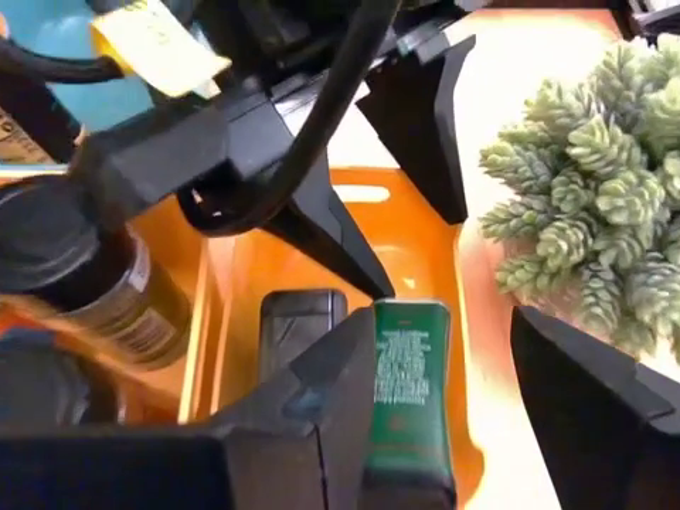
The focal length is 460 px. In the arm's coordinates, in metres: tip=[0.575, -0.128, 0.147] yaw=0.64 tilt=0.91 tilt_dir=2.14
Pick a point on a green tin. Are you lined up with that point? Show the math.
Green tin: at (407, 390)
Where the gripper would land if lowered straight down: (419, 378)
Offset right in the image ~ -0.004 m
Offset up in the image ~ -0.003 m
Image right, in the arm's axes = (cos(yaw), sin(yaw)) = (cos(0.64), sin(0.64)) = (0.802, 0.597)
Image up, in the arm's axes = (-sin(yaw), cos(yaw)) = (-0.597, 0.802)
Move = offset right * image right + offset up * image up = -0.004 * (0.802, 0.597) + (-0.003) * (-0.597, 0.802) = (-0.001, -0.005) m
New position = tip + move = (0.575, -0.128) + (-0.001, -0.005) = (0.574, -0.133) m
Distance to move = sqrt((-0.001)**2 + (-0.005)**2) = 0.005 m
Lined up (within 0.02 m)? 0.005 < 0.02, so yes
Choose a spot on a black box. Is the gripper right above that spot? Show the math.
Black box: at (298, 325)
Where the gripper would land if lowered straight down: (419, 378)
Offset right in the image ~ -0.040 m
Offset up in the image ~ 0.023 m
Image right, in the arm's axes = (cos(yaw), sin(yaw)) = (cos(0.64), sin(0.64)) = (0.802, 0.597)
Image up, in the arm's axes = (-sin(yaw), cos(yaw)) = (-0.597, 0.802)
Move = offset right * image right + offset up * image up = -0.040 * (0.802, 0.597) + 0.023 * (-0.597, 0.802) = (-0.046, -0.005) m
New position = tip + move = (0.575, -0.128) + (-0.046, -0.005) = (0.529, -0.133) m
Distance to move = sqrt((-0.046)**2 + (-0.005)**2) = 0.046 m
Lined up (within 0.02 m)? 0.046 >= 0.02, so no
